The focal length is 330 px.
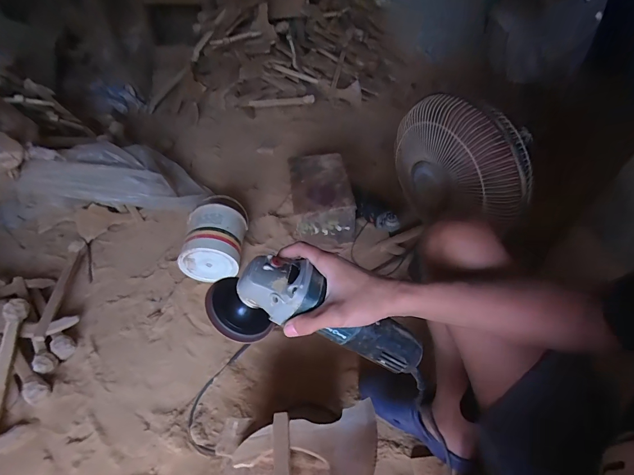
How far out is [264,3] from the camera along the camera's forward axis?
143.3 centimetres

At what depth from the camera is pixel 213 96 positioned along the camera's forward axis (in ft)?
5.42

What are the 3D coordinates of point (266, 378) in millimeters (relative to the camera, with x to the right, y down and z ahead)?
(-128, 357, 825)

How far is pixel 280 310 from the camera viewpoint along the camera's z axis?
0.37 m

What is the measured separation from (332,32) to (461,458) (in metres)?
1.68

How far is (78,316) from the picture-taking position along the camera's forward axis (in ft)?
3.14

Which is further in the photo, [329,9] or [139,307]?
[329,9]

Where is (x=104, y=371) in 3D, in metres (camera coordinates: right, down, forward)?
(-0.558, 0.354, 0.856)

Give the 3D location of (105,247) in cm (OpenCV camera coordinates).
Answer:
(-74.8, 3.5, 115.0)

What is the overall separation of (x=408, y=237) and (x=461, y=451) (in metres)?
0.63

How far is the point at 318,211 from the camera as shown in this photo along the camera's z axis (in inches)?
39.54

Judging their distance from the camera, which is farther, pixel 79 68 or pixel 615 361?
pixel 79 68

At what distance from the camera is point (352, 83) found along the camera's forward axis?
1655 millimetres

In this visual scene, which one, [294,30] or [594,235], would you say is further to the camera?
[294,30]

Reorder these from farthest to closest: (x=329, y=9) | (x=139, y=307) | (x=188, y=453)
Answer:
(x=329, y=9)
(x=139, y=307)
(x=188, y=453)

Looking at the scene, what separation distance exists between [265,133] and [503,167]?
3.810ft

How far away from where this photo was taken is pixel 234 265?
99.7 centimetres

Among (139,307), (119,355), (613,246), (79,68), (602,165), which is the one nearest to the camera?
(613,246)

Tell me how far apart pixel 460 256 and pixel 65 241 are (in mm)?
1324

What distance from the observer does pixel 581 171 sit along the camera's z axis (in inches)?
42.34

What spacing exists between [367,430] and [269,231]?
76.9cm

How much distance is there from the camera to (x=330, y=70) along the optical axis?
1.63 m

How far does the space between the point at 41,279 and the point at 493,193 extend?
4.248 feet
